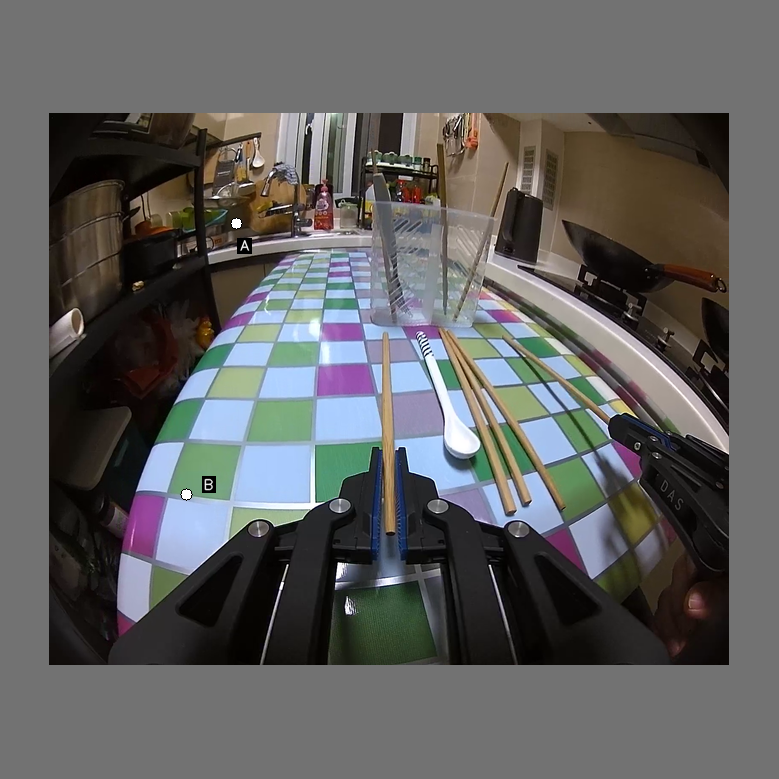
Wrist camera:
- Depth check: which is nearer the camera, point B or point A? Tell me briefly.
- Point B, by the look of it.
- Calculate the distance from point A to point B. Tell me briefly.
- Close to 1464 mm.
